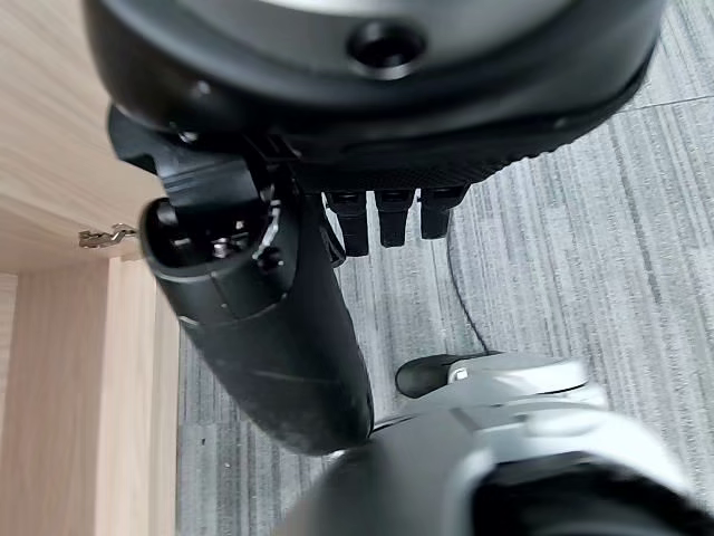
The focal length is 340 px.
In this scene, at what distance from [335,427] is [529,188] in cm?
61.2

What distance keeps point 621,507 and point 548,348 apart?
0.497 meters

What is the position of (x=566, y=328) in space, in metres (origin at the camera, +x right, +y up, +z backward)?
(0.330, -0.077, -0.533)

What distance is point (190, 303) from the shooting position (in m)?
0.061

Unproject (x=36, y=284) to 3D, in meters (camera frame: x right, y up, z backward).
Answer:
(-0.619, -0.009, -0.657)

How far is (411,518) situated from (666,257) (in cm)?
64.0

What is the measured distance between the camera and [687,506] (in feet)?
0.313

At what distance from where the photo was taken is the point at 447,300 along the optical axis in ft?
1.901

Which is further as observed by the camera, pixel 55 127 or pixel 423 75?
pixel 55 127

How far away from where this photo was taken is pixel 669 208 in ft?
1.746

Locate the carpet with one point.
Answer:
(559, 257)

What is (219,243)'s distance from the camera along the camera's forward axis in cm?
6.2

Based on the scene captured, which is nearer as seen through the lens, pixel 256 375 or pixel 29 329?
pixel 256 375

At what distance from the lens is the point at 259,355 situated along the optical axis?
69 millimetres

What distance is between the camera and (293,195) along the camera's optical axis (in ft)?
0.215

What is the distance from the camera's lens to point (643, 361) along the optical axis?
0.504 metres

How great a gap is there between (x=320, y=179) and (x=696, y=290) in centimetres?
68.0

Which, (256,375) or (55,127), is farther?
(55,127)
